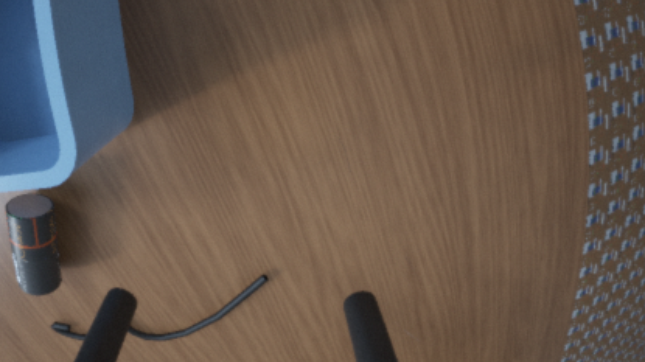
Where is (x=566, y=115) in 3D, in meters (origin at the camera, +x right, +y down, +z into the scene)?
(0.171, -0.043, 0.223)

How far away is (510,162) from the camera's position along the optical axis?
9.05 inches

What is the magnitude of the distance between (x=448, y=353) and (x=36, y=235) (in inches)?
13.01

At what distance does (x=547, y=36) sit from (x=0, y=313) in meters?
0.472

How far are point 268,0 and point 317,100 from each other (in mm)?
58

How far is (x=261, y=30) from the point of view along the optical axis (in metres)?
0.178

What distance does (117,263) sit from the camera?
0.221 m

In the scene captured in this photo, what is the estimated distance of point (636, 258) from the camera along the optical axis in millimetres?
1595

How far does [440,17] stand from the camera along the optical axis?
0.614 ft

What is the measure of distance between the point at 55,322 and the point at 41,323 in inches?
0.84

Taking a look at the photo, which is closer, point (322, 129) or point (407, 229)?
point (322, 129)

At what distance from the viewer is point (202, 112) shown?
0.191 m

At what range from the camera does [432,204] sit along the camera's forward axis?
233 mm

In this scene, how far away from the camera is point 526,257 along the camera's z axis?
0.876 ft

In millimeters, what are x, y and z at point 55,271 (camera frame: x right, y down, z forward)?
(-171, 61, 196)
